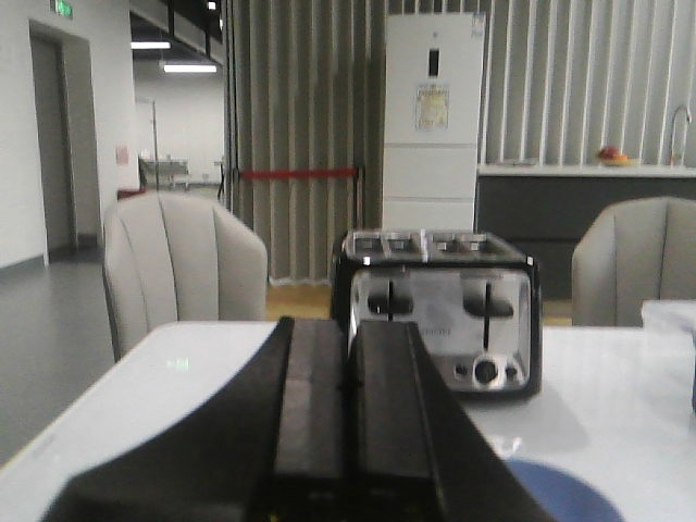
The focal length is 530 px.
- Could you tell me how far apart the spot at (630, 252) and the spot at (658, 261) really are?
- 8.5 centimetres
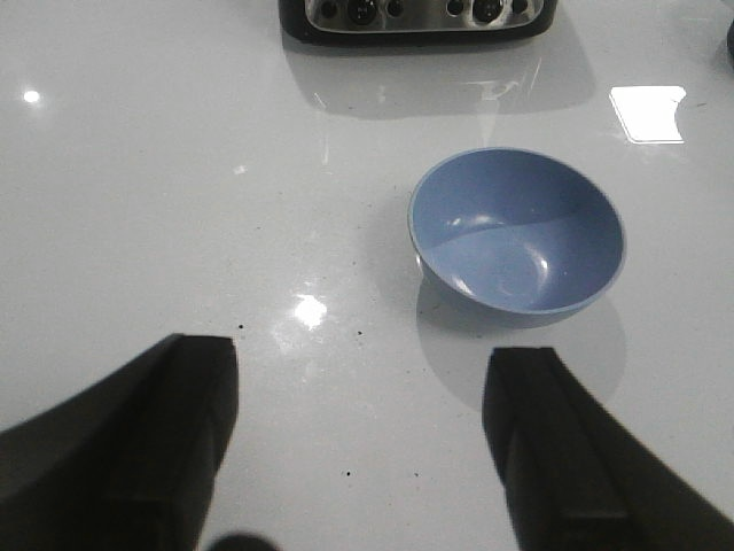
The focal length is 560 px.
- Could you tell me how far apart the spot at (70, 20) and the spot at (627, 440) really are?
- 65.9 centimetres
